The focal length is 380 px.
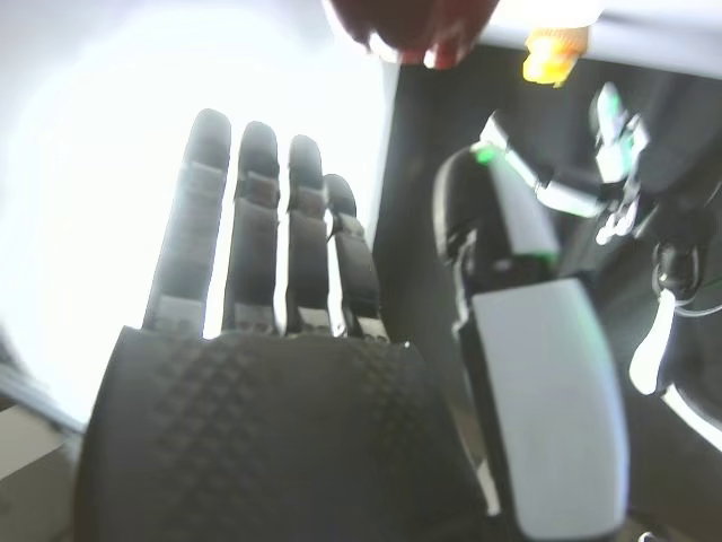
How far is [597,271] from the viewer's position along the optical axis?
0.950m

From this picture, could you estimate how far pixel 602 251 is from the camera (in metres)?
0.921

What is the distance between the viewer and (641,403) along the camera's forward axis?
1.039 meters

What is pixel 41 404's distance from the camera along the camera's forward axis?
0.411m
